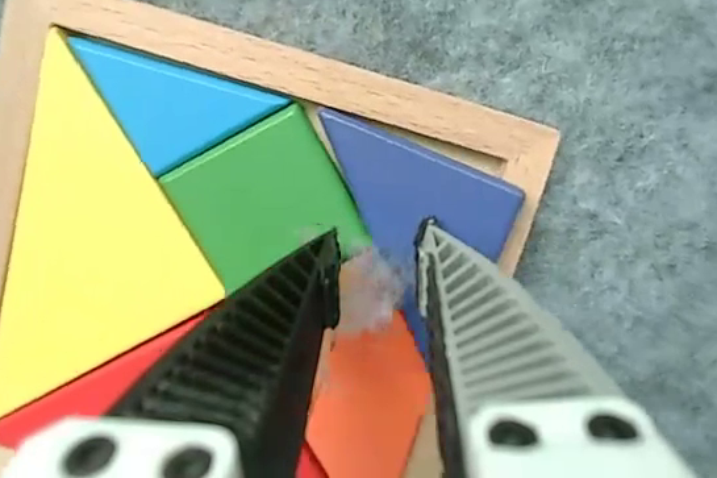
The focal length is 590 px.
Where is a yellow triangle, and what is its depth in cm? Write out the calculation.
Location: (107, 270)
Endpoints: (15, 225), (202, 257)
Apparent size = sqrt((202 - 15)^2 + (257 - 225)^2) = 190 px
Real size ≈ 4.2 cm
Distance from the camera = focal length * real size / apparent size = 590 * 4.2 / 190 = 13.0 cm
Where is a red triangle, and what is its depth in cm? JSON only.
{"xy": [90, 395], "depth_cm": 13.7}
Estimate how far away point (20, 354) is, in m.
0.136
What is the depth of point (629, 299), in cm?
14.2
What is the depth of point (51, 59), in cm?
12.7
